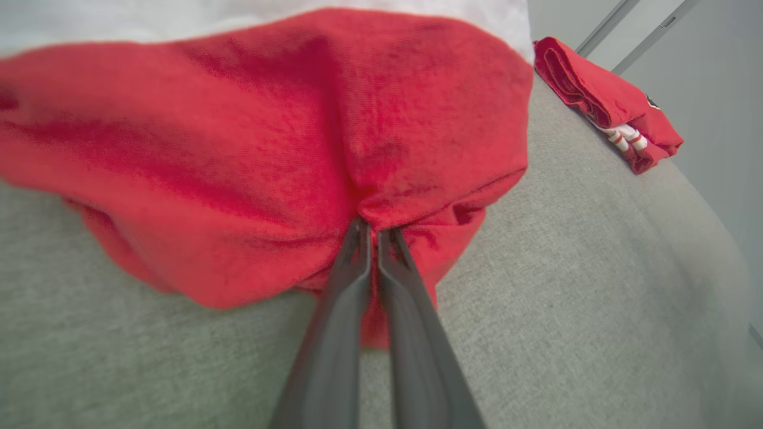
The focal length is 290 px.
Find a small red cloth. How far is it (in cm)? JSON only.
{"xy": [586, 85], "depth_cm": 28.8}
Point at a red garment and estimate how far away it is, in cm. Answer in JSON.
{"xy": [247, 198], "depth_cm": 9.1}
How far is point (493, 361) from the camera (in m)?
0.123
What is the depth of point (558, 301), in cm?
15.3
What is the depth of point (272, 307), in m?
0.101
